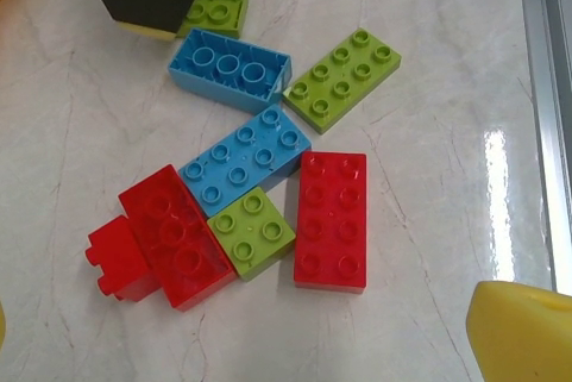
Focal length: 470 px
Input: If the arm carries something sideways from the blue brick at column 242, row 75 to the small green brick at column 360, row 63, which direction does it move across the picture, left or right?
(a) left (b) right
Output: (b) right
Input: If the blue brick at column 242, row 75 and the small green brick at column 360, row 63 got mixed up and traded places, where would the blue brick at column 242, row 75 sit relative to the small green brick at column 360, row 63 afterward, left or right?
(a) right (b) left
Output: (a) right
